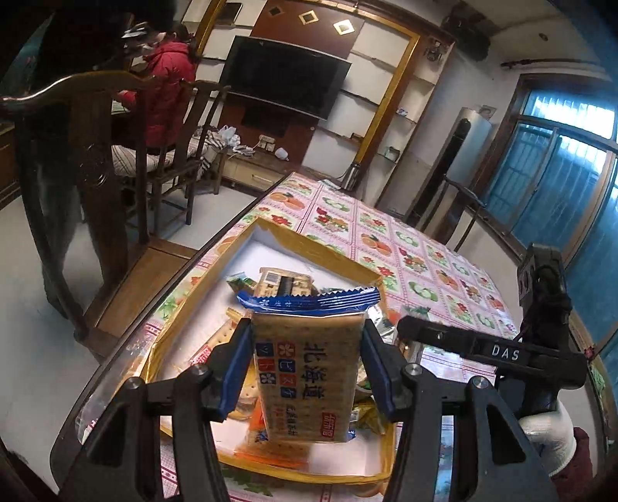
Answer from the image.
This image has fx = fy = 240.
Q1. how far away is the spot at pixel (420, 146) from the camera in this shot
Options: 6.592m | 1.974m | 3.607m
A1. 1.974m

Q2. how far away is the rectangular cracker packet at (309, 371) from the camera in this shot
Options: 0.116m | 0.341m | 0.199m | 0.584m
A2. 0.116m

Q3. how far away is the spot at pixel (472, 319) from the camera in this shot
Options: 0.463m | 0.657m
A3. 0.463m

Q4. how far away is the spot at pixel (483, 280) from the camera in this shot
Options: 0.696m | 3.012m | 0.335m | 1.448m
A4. 0.696m

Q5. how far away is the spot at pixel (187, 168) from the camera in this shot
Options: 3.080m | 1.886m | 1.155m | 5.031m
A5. 1.155m

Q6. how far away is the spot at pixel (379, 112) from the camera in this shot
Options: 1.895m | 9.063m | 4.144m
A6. 1.895m

